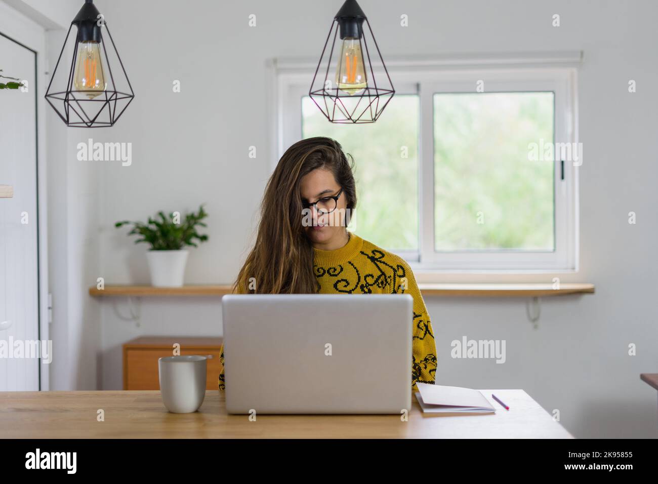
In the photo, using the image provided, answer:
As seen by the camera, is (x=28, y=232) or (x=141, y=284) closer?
(x=28, y=232)

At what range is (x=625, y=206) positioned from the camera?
2967mm

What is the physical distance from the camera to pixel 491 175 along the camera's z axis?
3137 millimetres

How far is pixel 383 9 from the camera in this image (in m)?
3.02

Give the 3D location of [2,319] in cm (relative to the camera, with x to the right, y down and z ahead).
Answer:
(-126, 30, 243)

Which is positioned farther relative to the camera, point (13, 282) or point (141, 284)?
point (141, 284)

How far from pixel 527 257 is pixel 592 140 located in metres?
0.63

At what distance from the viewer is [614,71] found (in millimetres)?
2955

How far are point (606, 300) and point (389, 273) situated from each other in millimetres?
1651

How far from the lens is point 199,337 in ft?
10.2

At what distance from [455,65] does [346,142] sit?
2.10 ft

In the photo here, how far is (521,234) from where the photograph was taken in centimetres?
314

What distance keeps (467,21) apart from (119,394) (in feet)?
7.73

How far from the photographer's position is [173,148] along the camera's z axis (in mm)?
3115

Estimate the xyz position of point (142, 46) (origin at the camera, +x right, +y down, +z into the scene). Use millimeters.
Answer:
(-917, -959, 3109)

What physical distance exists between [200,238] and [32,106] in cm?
93

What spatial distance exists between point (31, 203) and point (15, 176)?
17cm

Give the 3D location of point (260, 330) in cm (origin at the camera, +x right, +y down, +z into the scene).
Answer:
(-13, 17, 124)

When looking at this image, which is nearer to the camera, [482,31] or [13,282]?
[13,282]

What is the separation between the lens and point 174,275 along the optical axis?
3.00 meters

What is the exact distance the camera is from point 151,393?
1.52m
